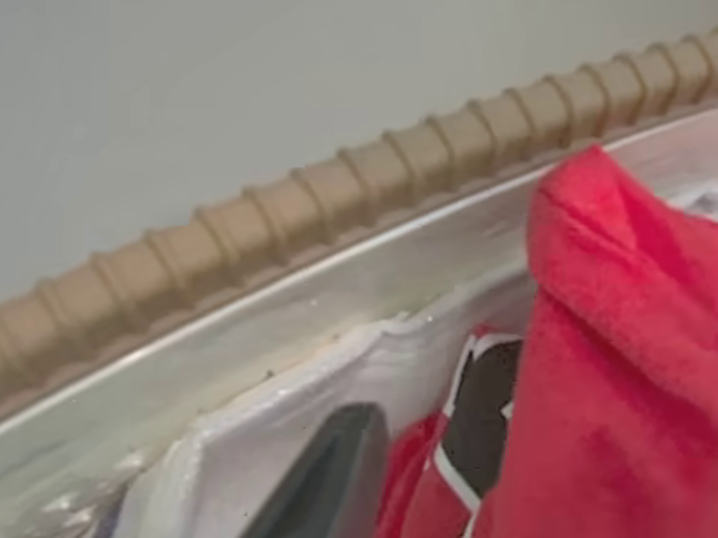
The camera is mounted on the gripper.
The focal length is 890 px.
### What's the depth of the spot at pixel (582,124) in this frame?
About 13 cm

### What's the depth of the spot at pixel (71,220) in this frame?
About 27 cm

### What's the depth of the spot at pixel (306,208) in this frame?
About 12 cm

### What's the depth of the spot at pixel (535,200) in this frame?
About 12 cm

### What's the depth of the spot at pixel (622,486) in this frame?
About 12 cm

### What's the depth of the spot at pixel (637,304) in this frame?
About 11 cm

